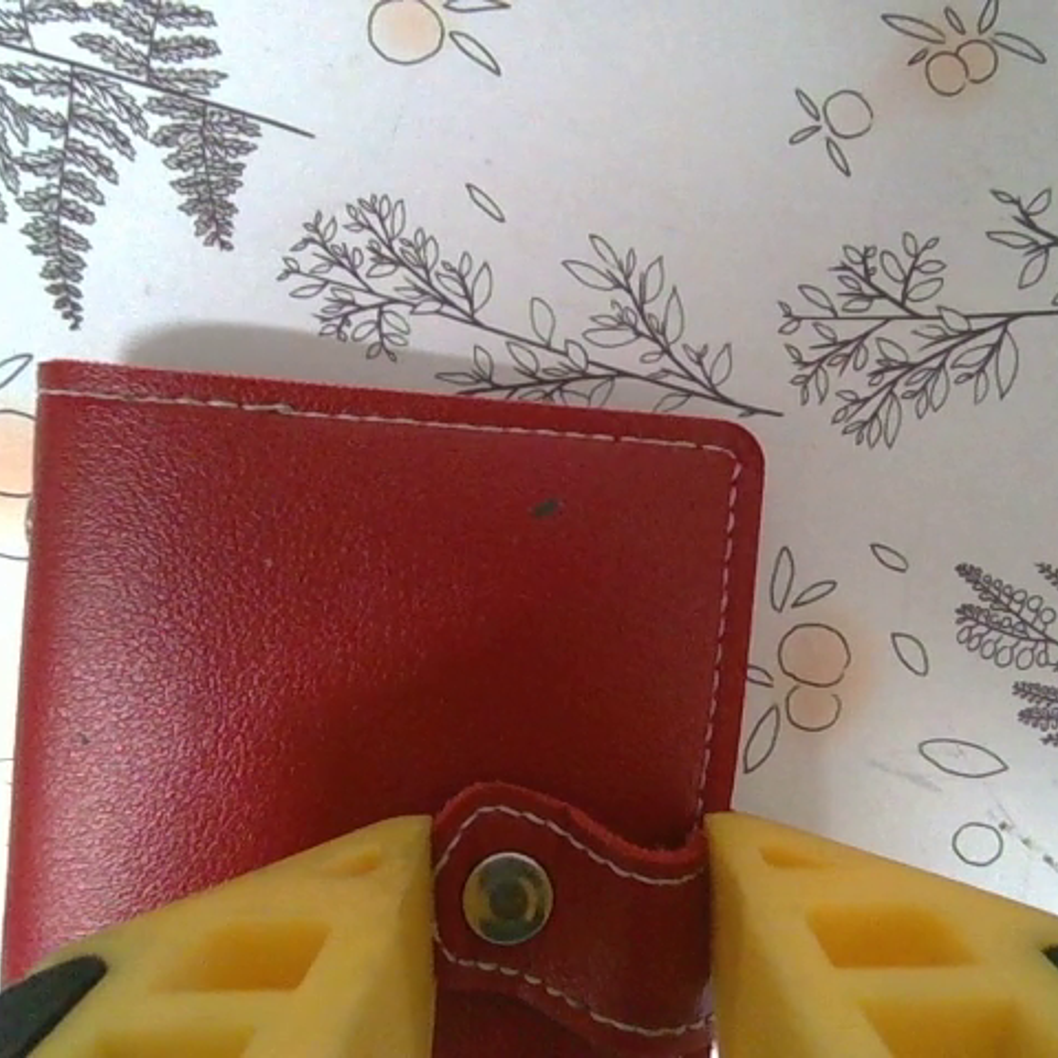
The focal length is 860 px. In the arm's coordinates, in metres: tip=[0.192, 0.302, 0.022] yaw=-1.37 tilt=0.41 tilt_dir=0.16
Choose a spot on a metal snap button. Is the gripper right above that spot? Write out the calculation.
Metal snap button: pixel (505, 898)
Going straight down, the gripper lands at: (570, 856)
Offset right in the picture ≈ -0.006 m
Offset up in the picture ≈ 0.000 m
Picture right, in the arm's axes = (cos(yaw), sin(yaw)) = (cos(-1.37), sin(-1.37)) = (0.199, -0.980)
Picture up, in the arm's axes = (-sin(yaw), cos(yaw)) = (0.980, 0.199)
Move = offset right * picture right + offset up * picture up = -0.006 * (0.199, -0.980) + 0.000 * (0.980, 0.199) = (-0.001, 0.006) m
New position = tip + move = (0.192, 0.302) + (-0.001, 0.006) = (0.191, 0.308) m
Length of the move = sqrt((-0.001)^2 + 0.006^2) = 0.006 m
Lined up (within 0.02 m)? 0.006 < 0.02, so yes
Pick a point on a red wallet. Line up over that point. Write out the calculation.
Red wallet: pixel (325, 611)
Going straight down, the gripper lands at: (570, 856)
Offset right in the picture ≈ -0.024 m
Offset up in the picture ≈ 0.028 m
Picture right, in the arm's axes = (cos(yaw), sin(yaw)) = (cos(-1.37), sin(-1.37)) = (0.199, -0.980)
Picture up, in the arm's axes = (-sin(yaw), cos(yaw)) = (0.980, 0.199)
Move = offset right * picture right + offset up * picture up = -0.024 * (0.199, -0.980) + 0.028 * (0.980, 0.199) = (0.023, 0.029) m
New position = tip + move = (0.192, 0.302) + (0.023, 0.029) = (0.215, 0.331) m
Length of the move = sqrt(0.023^2 + 0.029^2) = 0.037 m
Lined up before the move (within 0.02 m)? 0.037 >= 0.02, so no
